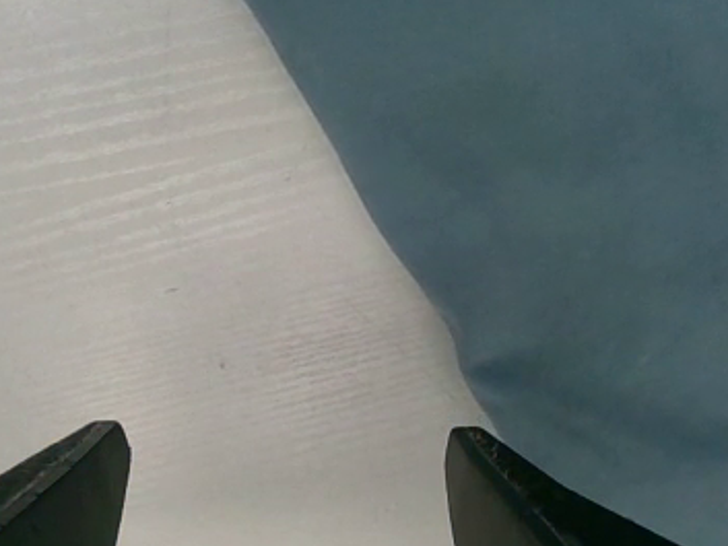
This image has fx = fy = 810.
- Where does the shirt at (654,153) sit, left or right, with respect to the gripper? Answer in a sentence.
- With the gripper as reference, the shirt at (654,153) sits to the right.
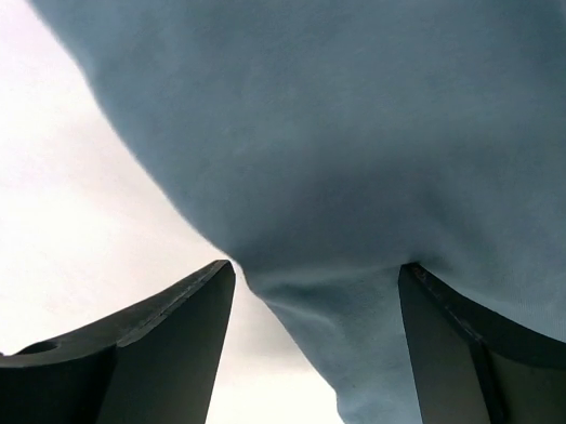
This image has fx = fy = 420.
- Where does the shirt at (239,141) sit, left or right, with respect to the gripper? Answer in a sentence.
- With the gripper as reference, the shirt at (239,141) sits to the left.
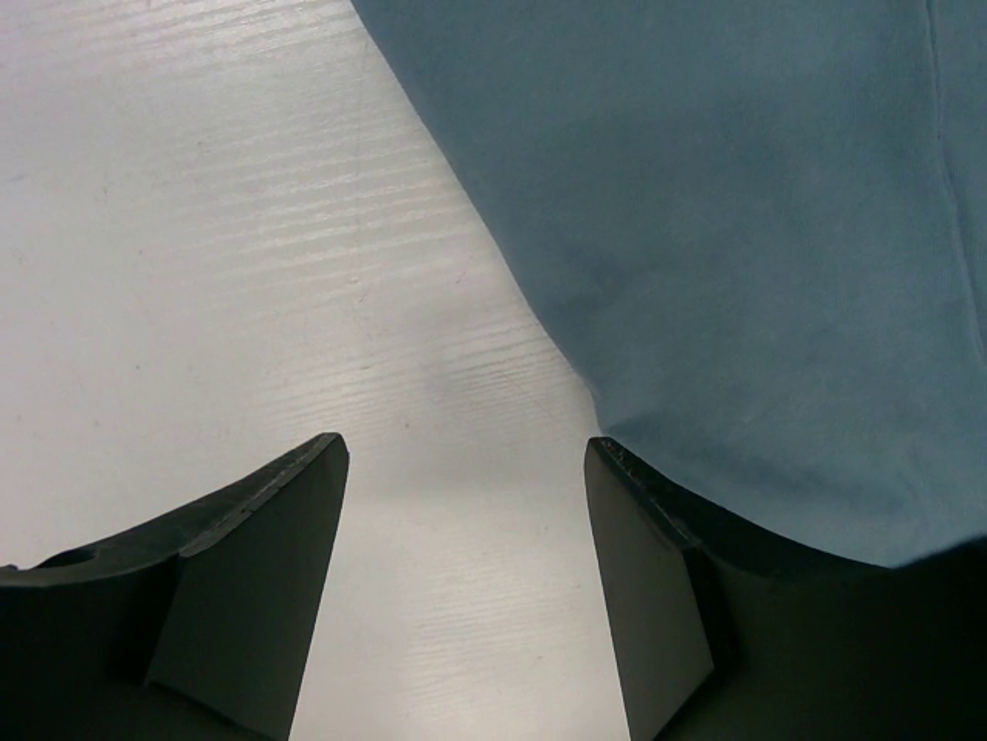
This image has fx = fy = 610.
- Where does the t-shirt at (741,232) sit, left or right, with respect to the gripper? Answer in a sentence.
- With the gripper as reference, the t-shirt at (741,232) sits to the right.
